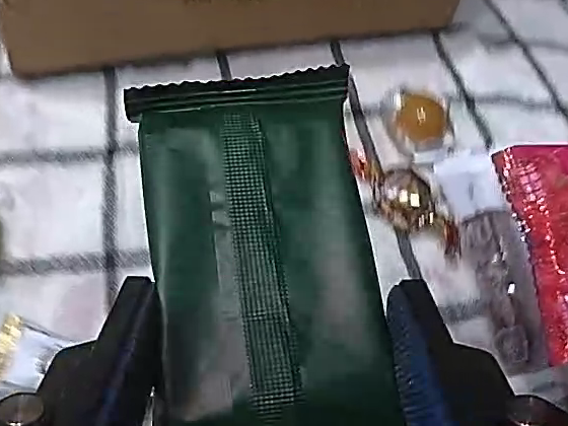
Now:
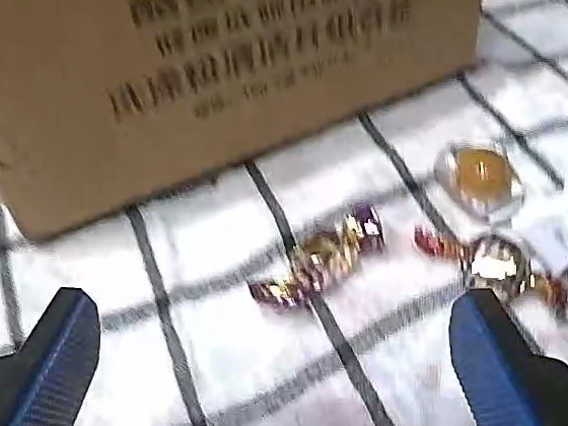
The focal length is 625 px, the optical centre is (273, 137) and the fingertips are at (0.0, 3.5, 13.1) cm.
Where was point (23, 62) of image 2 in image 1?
out of view
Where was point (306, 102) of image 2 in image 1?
[284, 16]
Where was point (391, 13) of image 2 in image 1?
out of view
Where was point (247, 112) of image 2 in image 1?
[229, 10]
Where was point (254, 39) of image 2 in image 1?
out of view
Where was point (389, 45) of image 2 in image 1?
out of view
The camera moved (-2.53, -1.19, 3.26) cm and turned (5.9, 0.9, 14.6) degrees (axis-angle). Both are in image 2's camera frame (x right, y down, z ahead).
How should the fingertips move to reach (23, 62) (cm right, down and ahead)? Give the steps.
In image 1: out of view, so can't triangulate
Depth ≈ 19.8 cm
Right of the camera ≈ -8.4 cm
Down from the camera ≈ -2.5 cm
From the fingertips = (right, down, depth) - fingertips = (-8.4, -2.5, 19.8) - (0.0, 3.5, 13.1) = (-8.4, -6.0, 6.7) cm
Is that point where the fingertips would close? no
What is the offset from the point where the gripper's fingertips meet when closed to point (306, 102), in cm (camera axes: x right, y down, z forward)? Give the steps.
In image 1: (284, 16)
Lens distortion: small
With the camera's turn undone = (284, 16) rotated by (-5.9, -0.9, -14.6) degrees = (252, 83)
Disparity in x = 252 - 306 = -54 px
Pixels from centre = 252 - 273 = -21 px
Depth = (focal length · move right - pixels from centre · move ahead) / disparity = (625 · (-2.53) - (-21) · 3.26) / (-54) = (-1581.25 - (-68.46)) / (-54) = -1512.79 / (-54) = 28.0 cm
Right of the camera = (x - centre x) · depth / focal length = (306 - 273) · 28.0 / 625 = 1.5 cm
Down from the camera = (y - centre y) · depth / focal length = (102 - 137) · 28.0 / 625 = -1.6 cm
From the fingertips = (right, down, depth) - fingertips = (1.5, -1.6, 28.0) - (0.0, 3.5, 13.1) = (1.5, -5.1, 14.9) cm
Is that point where the fingertips would close? no
